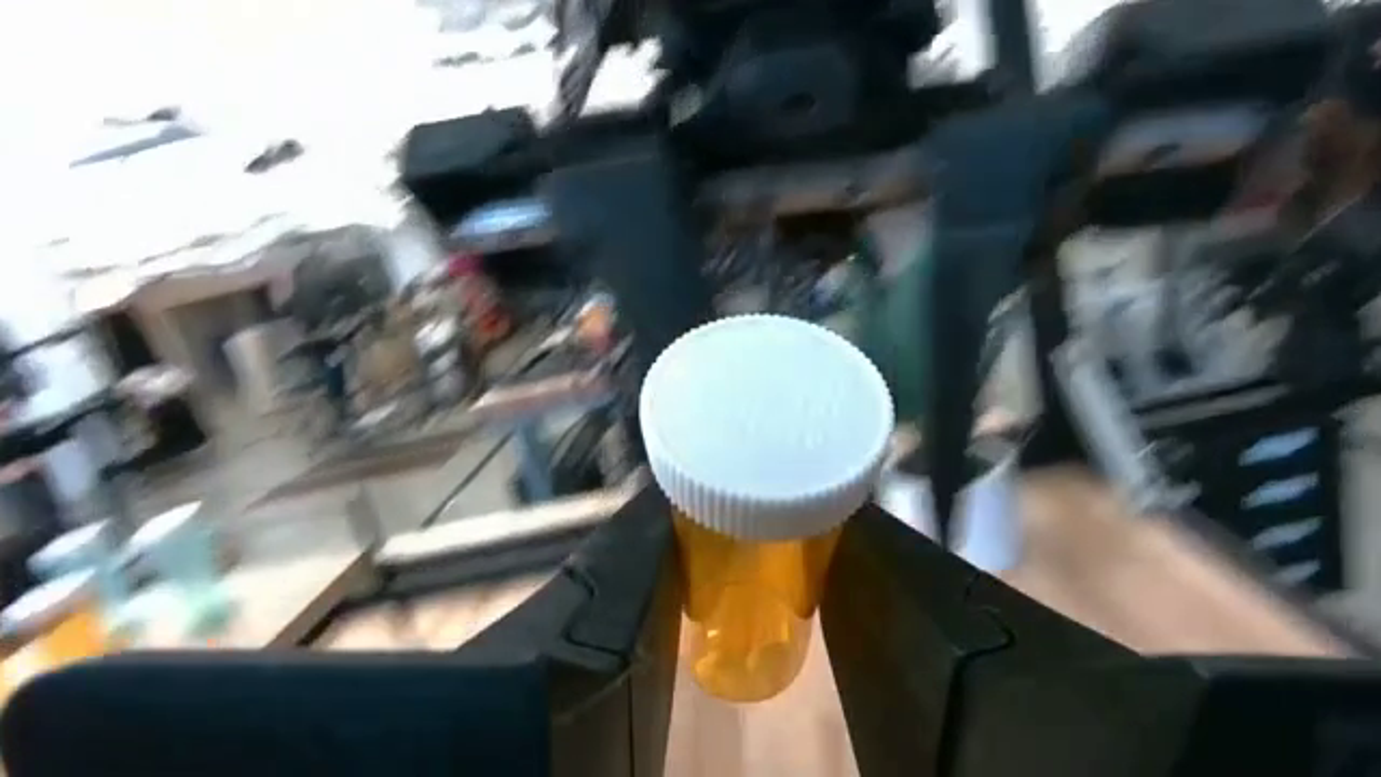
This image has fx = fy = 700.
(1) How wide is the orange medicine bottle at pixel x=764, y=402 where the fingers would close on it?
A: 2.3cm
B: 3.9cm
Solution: A
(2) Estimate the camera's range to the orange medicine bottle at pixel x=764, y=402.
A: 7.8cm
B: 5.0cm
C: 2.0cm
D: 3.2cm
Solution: A
